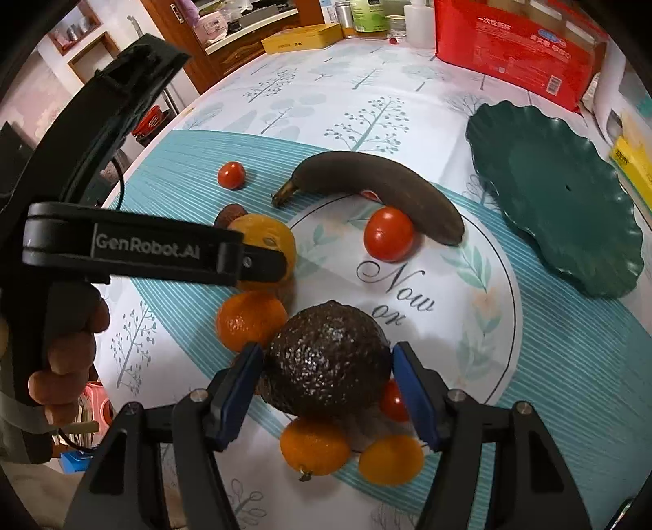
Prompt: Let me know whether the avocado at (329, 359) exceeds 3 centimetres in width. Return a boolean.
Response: True

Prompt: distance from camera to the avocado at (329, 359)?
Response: About 3.9 inches.

